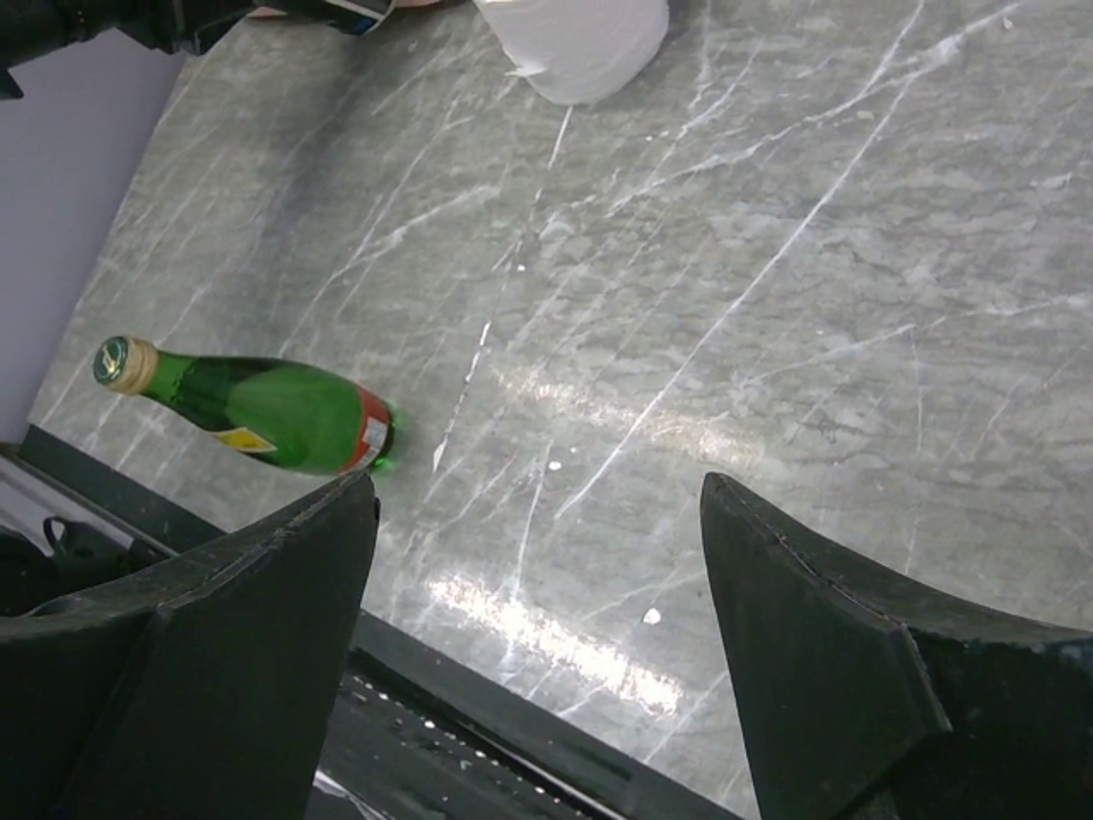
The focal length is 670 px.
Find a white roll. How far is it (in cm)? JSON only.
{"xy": [578, 50], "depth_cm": 43.1}
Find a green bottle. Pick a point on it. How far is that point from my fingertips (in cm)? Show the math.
Where the fingertips would meet: pixel (535, 489), depth ≈ 14.9 cm
Green bottle: pixel (294, 417), depth ≈ 39.5 cm
Forward = object depth - fingertip depth = 39.5 - 14.9 = 24.6 cm
Right of the fingertips ≈ -15.1 cm
Down from the fingertips ≈ -1.2 cm
Straight-line distance = √(forward² + right² + down²) = √(24.6² + (-15.1)² + (-1.2)²) = 28.9 cm
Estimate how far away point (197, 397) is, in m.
0.36
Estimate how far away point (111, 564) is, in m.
0.53
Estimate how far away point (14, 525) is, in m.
0.64
